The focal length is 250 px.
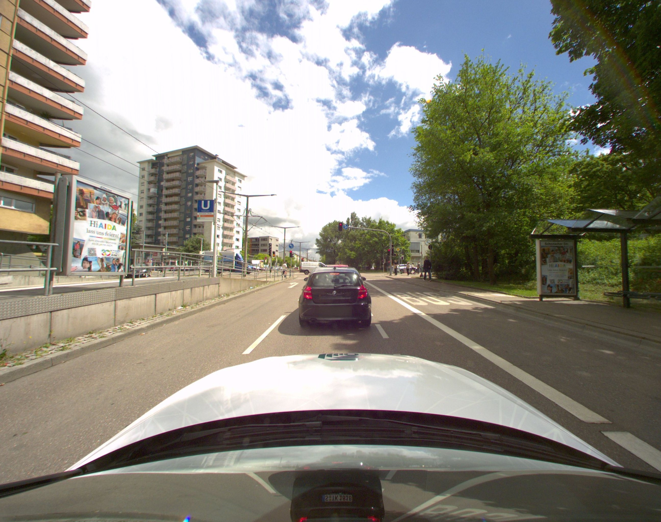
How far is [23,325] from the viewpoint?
3.87 meters

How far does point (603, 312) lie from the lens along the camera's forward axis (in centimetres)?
665

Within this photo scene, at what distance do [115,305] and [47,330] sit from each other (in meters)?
1.30

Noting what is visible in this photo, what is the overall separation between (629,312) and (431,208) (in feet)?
35.5

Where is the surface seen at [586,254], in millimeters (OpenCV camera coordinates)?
(14448, -282, 14220)

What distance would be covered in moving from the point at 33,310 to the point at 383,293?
36.0 feet

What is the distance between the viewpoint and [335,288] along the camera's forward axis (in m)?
5.42

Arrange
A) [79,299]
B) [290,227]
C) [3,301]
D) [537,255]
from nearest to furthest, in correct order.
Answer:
[3,301] < [79,299] < [537,255] < [290,227]

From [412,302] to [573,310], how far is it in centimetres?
440

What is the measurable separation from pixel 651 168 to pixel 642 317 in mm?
6052

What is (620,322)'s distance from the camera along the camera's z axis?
545 centimetres

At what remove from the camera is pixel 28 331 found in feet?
12.9

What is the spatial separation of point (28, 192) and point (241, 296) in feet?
82.0

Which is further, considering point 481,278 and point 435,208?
point 481,278

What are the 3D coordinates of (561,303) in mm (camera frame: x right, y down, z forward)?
(7284, 1412, 7965)

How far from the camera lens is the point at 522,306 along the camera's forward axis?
7.54 metres

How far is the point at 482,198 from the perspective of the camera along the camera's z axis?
1528 cm

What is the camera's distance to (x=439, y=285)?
15.4 m

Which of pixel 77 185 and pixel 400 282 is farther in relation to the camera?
pixel 400 282

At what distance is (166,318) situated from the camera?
6.39 metres

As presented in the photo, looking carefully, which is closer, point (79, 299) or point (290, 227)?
point (79, 299)

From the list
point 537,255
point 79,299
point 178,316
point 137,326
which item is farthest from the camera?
point 537,255

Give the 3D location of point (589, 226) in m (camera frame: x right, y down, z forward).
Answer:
(7.91, -1.02, 7.70)
